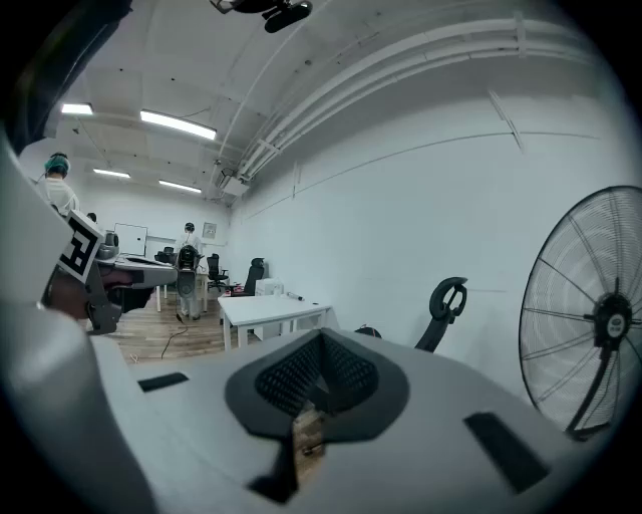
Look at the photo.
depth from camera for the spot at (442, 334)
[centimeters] 35.9cm
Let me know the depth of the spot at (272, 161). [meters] 2.961m
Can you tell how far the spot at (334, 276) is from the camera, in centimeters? 143.3cm
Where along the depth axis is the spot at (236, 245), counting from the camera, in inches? 164.6in
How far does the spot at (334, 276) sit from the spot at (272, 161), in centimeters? 301.8cm
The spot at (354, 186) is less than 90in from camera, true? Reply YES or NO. YES
